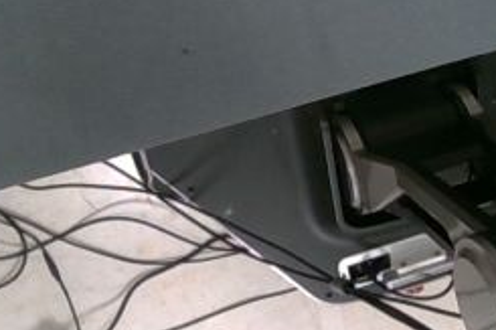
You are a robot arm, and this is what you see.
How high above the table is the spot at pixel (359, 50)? around 0.0 cm
